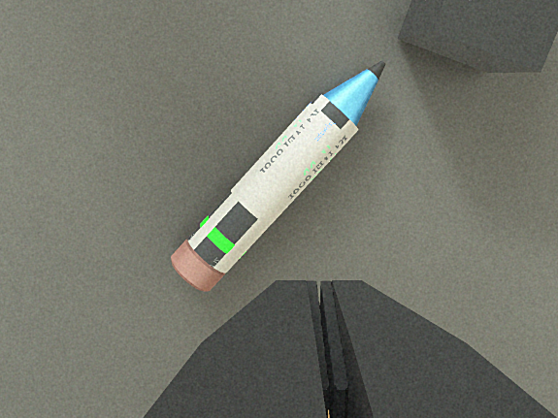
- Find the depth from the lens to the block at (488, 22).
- 158 mm
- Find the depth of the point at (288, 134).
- 180 mm
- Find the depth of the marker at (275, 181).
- 178 mm
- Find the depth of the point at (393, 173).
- 198 mm
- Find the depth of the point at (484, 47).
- 159 mm
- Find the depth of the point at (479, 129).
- 198 mm
